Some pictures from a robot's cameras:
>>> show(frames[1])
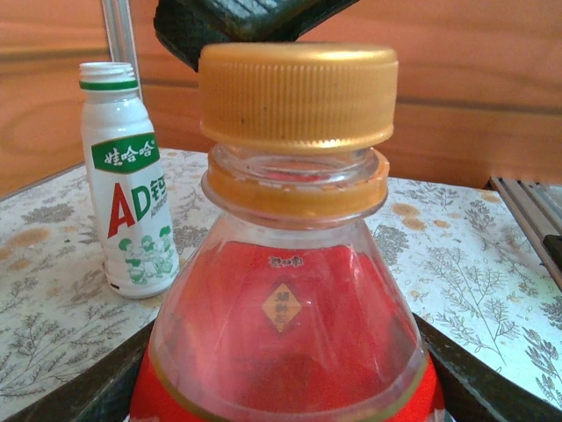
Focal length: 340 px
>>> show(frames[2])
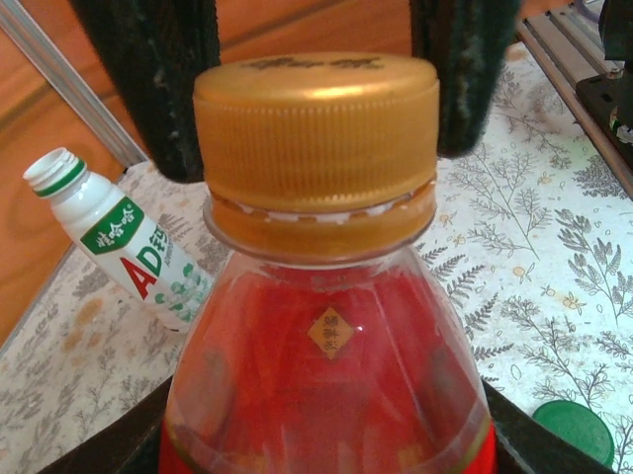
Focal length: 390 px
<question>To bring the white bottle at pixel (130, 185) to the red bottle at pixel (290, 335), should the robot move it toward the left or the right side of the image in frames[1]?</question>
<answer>right</answer>
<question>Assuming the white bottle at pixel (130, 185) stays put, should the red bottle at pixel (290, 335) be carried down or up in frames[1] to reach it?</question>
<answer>up</answer>
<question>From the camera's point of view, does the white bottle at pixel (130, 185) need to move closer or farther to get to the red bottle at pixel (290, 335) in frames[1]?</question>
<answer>closer</answer>
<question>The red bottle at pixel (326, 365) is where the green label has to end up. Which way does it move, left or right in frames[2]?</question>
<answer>right</answer>
